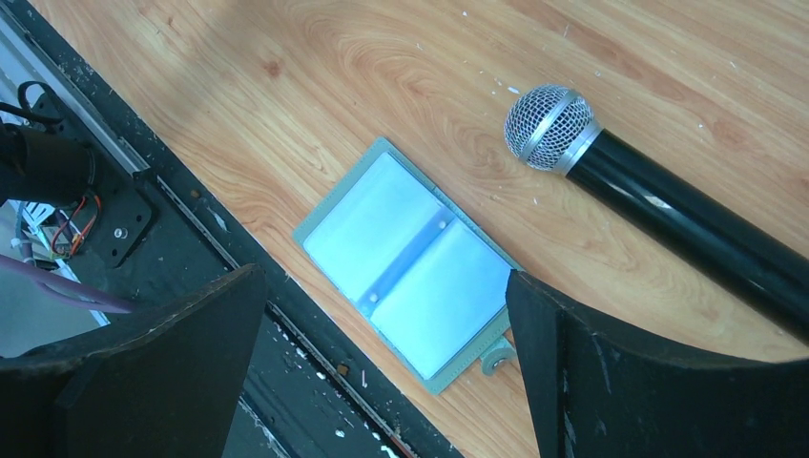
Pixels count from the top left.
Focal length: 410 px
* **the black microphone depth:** 22.6 cm
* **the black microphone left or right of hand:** Right
